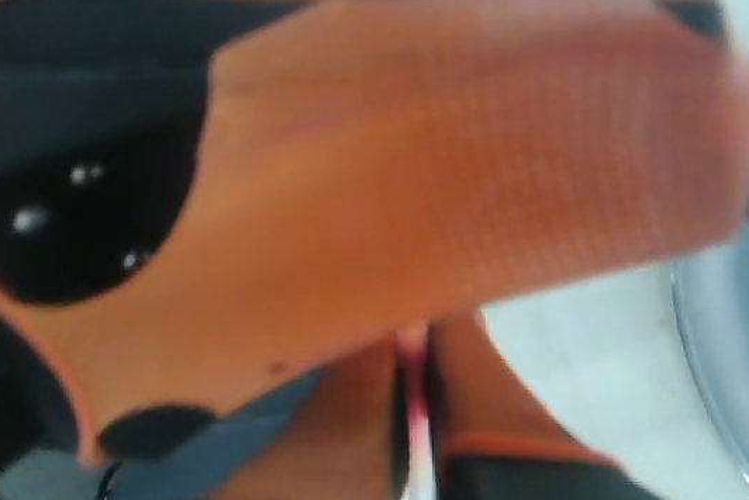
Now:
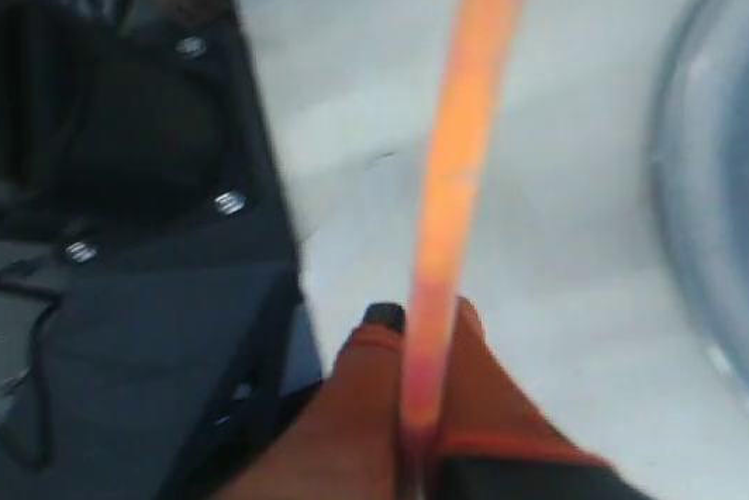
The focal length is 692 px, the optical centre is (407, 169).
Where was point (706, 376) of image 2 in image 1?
[743, 490]
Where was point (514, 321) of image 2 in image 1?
hidden
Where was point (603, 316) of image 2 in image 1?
[635, 433]
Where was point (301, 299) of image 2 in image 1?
hidden
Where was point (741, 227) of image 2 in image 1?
out of view
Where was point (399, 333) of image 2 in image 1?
on the gripper
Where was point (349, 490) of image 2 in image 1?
on the gripper
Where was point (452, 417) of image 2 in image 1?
on the gripper
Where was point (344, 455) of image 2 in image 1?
on the gripper
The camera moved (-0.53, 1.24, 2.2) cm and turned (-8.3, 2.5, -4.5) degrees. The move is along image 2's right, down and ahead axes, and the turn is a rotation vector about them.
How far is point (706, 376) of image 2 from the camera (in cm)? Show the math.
Same point in image 1: (743, 490)
Lens distortion: small
Corrected for the turn = (743, 490) rotated by (8.3, -2.5, 4.5) degrees = (669, 392)
Disparity in x = 669 - 706 = -37 px
Pixels from centre = 669 - 407 = 262 px
Depth = (focal length * move right - pixels from centre * move ahead) / disparity = (692 * (-0.53) - 262 * 2.2) / (-37) = (-366.76 - 576.4) / (-37) = -943.16 / (-37) = 25.5 cm
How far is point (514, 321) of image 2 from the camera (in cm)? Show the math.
Same point in image 1: hidden, so can't triangulate
Depth by eye: about 27.2 cm
